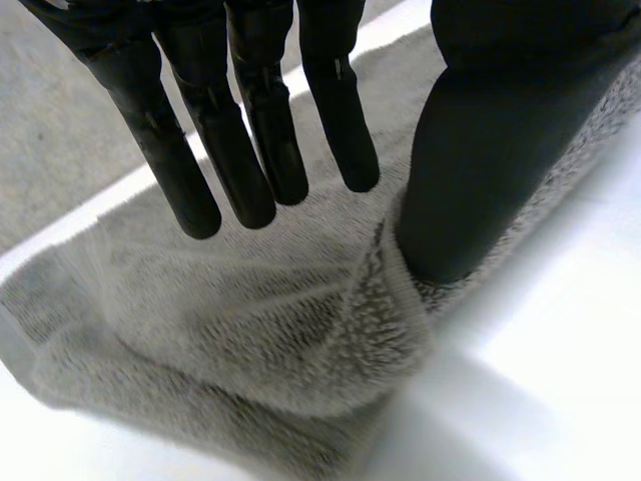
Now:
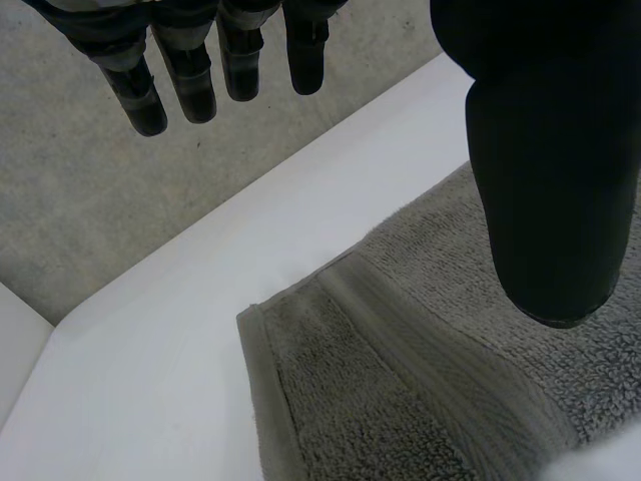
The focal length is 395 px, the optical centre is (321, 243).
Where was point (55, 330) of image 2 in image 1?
out of view
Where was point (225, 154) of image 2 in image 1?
[78, 149]
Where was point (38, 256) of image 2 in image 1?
out of view
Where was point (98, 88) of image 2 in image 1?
out of view
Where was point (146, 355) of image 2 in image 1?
out of view
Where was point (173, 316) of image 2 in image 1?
out of view
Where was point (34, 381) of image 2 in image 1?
out of view
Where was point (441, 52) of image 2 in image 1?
hidden
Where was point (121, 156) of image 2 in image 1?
out of view
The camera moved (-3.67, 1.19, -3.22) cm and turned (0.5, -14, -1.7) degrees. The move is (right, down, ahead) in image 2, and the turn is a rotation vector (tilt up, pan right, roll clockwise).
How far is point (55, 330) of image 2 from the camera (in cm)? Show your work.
Match in image 1: out of view, so can't triangulate
Estimated depth ≈ 59.3 cm
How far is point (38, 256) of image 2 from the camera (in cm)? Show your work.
Match in image 1: out of view, so can't triangulate
Estimated depth ≈ 59.8 cm
